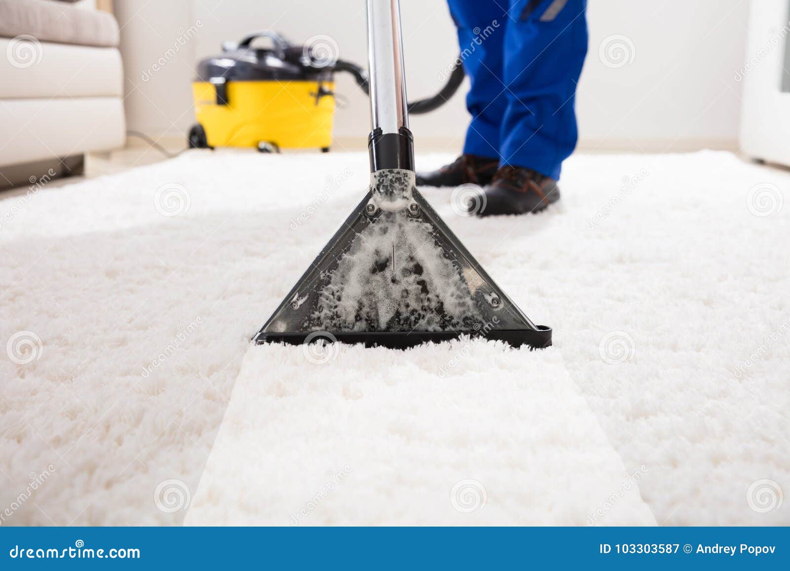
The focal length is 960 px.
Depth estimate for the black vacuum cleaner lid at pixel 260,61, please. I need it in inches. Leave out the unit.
107.6
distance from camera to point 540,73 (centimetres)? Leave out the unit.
178.4
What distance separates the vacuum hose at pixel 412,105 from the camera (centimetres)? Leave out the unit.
229.2
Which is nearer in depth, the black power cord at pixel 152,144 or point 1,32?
point 1,32
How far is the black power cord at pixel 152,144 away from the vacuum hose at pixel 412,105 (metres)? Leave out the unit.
1.210
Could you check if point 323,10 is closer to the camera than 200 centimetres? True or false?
False.
